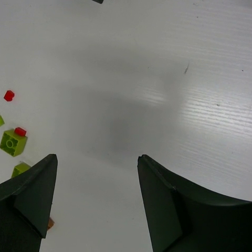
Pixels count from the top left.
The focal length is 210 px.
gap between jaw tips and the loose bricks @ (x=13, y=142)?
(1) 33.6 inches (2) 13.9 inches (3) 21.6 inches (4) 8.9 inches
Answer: 4
